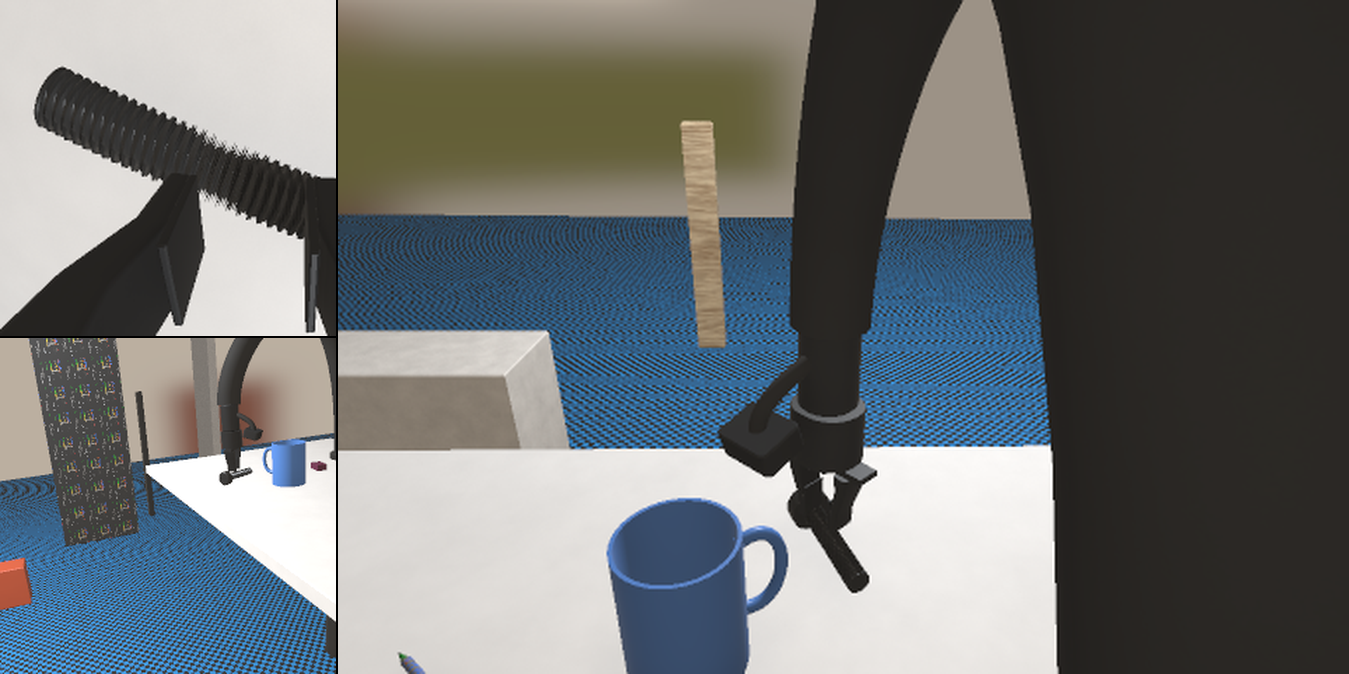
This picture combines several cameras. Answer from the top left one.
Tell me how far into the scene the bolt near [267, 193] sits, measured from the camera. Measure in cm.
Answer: 11.0
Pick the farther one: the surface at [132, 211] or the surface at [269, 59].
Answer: surface at [132, 211]
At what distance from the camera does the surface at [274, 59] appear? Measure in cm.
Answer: 11.8
